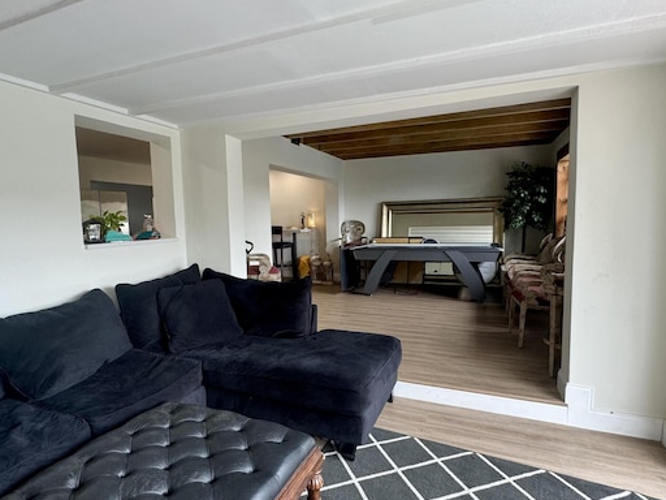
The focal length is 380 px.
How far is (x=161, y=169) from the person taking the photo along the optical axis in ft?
11.1

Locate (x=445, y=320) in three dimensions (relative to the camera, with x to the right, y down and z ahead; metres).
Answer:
(1.30, 0.83, 4.55)

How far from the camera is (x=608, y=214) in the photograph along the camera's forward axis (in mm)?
2289

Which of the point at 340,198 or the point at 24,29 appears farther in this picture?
the point at 340,198

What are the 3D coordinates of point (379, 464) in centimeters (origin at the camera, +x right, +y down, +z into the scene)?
(24, 112, 201)

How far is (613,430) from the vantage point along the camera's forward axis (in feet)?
7.75

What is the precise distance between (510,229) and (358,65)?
16.3 feet

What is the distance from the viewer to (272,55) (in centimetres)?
195

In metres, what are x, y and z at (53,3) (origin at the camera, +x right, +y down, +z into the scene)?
(-1.05, -0.92, 1.39)

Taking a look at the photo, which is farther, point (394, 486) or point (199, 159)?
point (199, 159)

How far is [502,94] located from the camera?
246 cm

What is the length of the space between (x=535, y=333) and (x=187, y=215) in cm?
362

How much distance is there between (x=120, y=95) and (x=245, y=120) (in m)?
0.94

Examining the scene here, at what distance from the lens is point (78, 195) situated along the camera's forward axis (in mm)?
2530

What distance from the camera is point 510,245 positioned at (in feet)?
20.9

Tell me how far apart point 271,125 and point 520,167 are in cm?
437

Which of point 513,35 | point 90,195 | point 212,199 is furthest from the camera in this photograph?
point 90,195

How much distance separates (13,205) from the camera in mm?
2144

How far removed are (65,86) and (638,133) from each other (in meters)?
3.29

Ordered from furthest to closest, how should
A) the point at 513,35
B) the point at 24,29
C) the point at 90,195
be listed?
1. the point at 90,195
2. the point at 513,35
3. the point at 24,29

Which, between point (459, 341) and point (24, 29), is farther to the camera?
point (459, 341)

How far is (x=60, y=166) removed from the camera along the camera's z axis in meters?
2.40

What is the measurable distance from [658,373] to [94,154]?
7.20 metres
